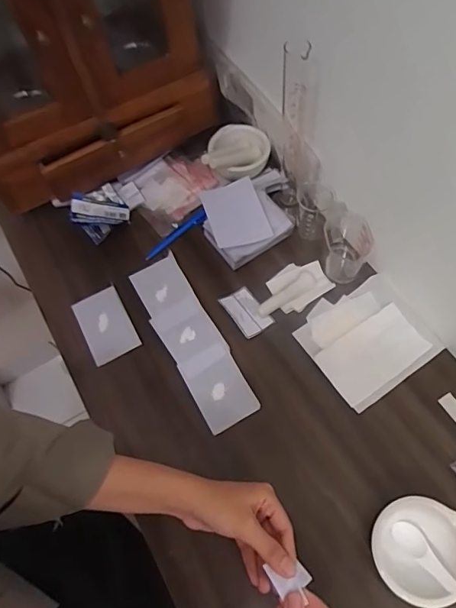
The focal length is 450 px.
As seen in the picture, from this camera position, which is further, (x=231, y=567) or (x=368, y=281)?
(x=368, y=281)

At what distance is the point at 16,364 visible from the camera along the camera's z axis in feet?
4.65

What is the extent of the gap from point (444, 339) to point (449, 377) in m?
0.05

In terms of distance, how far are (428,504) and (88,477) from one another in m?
0.35

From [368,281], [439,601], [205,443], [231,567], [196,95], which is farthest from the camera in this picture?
[196,95]

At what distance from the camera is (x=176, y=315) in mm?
666

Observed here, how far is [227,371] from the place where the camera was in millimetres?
614

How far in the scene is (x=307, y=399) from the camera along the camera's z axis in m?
0.59

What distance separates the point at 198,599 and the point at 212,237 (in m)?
0.47

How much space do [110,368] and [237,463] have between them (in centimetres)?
21.9

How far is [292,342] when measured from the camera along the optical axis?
2.057 feet

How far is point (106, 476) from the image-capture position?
41.3 cm

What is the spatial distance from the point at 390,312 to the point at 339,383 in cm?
12.6

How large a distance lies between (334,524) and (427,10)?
1.925ft

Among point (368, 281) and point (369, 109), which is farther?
point (368, 281)

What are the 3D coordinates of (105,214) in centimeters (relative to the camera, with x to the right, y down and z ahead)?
(-17.8, -13.1, 67.6)

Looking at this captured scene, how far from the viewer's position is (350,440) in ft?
1.82

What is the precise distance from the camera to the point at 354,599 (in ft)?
1.53

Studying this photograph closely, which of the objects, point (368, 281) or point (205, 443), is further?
point (368, 281)

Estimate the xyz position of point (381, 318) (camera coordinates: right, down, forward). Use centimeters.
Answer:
(21.3, 2.0, 62.0)

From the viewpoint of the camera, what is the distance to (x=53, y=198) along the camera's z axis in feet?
2.45

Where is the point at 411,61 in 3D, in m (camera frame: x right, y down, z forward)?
(0.219, -0.289, 0.538)

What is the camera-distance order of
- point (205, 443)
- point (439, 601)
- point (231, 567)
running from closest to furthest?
1. point (439, 601)
2. point (231, 567)
3. point (205, 443)
